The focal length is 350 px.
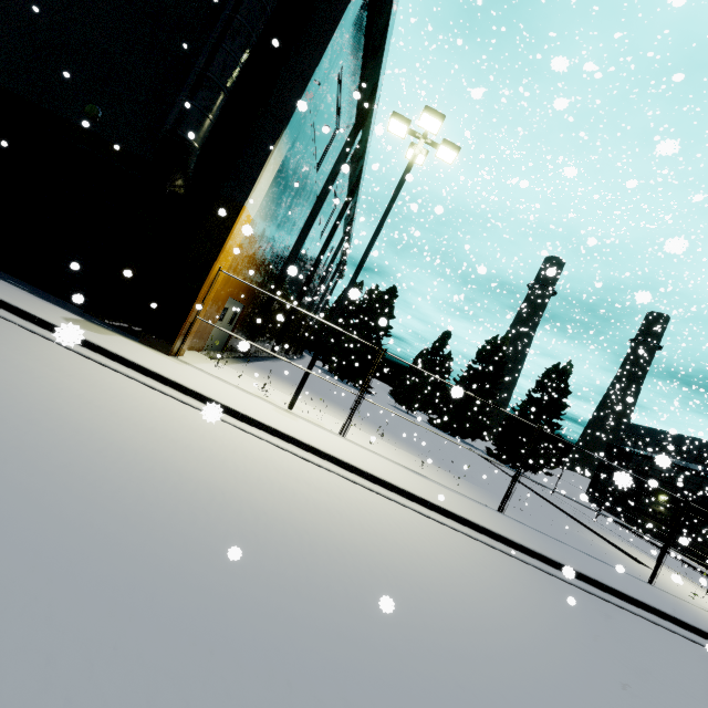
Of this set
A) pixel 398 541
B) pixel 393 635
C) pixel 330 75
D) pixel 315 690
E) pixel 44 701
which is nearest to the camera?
pixel 44 701

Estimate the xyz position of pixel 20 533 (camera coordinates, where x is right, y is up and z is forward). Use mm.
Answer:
(-2665, -1436, 2828)

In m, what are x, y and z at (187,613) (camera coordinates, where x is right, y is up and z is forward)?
(-1.33, -2.08, 2.84)

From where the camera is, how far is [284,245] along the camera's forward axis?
61.5ft

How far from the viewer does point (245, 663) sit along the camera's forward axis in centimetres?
267

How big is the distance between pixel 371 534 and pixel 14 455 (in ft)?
15.8

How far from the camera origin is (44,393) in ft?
17.3

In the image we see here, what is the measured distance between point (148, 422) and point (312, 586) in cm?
395

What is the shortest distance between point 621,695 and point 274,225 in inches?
650

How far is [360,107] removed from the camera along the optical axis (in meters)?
19.4

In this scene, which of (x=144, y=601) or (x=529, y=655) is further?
(x=529, y=655)

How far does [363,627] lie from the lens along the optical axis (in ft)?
12.0

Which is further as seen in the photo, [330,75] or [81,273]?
[330,75]

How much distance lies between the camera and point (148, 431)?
18.5 ft

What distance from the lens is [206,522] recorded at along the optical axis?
4.07 meters

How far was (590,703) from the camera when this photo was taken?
4246 millimetres

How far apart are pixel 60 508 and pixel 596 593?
1088 centimetres

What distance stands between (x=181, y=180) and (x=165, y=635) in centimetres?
1005

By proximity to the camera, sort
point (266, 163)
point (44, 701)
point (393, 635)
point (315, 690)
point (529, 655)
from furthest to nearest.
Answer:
1. point (266, 163)
2. point (529, 655)
3. point (393, 635)
4. point (315, 690)
5. point (44, 701)

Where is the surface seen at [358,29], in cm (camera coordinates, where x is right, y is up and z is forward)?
(20, 1293, 1410)

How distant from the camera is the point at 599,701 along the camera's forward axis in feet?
14.3

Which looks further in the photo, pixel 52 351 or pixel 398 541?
pixel 52 351

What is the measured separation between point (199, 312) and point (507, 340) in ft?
128
